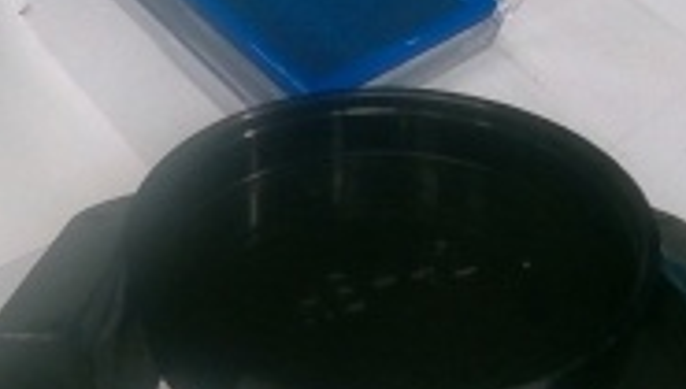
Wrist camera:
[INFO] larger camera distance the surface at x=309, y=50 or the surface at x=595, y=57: the surface at x=595, y=57
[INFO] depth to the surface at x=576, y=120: 0.251 metres
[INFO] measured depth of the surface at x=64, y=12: 0.233 metres
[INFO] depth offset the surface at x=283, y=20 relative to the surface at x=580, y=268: 0.129 metres
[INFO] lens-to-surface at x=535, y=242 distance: 0.107 metres
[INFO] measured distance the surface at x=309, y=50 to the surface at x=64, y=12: 0.073 metres
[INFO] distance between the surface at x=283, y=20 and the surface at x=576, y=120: 0.095 metres
